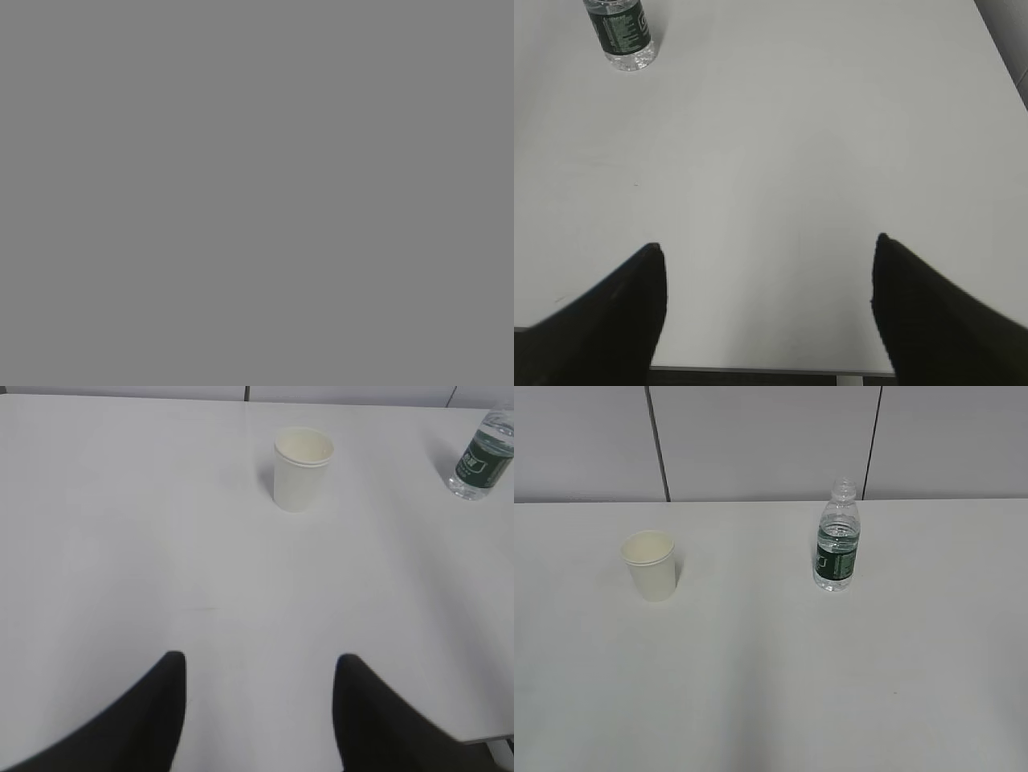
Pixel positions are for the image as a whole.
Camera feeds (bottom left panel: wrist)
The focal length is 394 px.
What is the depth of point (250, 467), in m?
0.567
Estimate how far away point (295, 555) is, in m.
0.467
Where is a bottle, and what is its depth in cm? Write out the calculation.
Pixel: (482, 458)
Edge pixels: (469, 443), (507, 467)
Size in pixels = √((507 - 469)² + (467 - 443)²) = 45 px
Actual size ≈ 5.7 cm
Distance from the camera = focal length × actual size / size in pixels = 394 × 5.7 / 45 = 49.9 cm
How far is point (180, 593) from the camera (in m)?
0.416
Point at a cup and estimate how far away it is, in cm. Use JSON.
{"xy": [301, 469], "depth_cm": 44.9}
